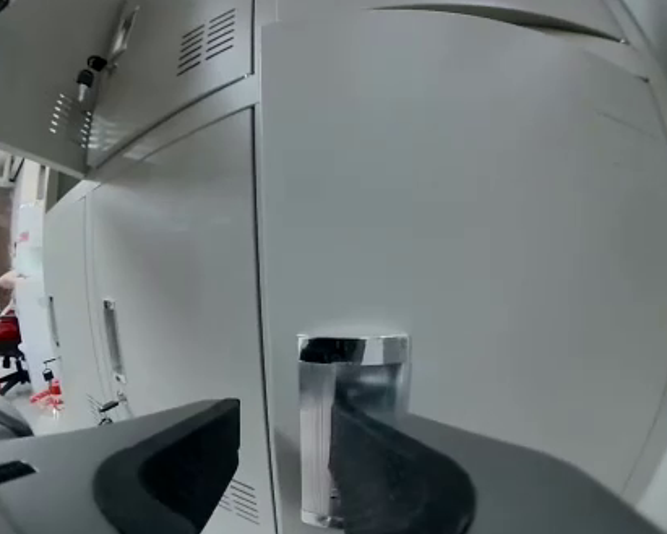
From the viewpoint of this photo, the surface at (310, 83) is 14.4 centimeters away.
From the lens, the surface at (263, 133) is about 15.3 centimeters away.
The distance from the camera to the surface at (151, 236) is 18.5 centimeters.
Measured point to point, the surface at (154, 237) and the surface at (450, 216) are 22.7 centimeters apart.
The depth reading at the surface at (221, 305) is 16.5 centimeters.
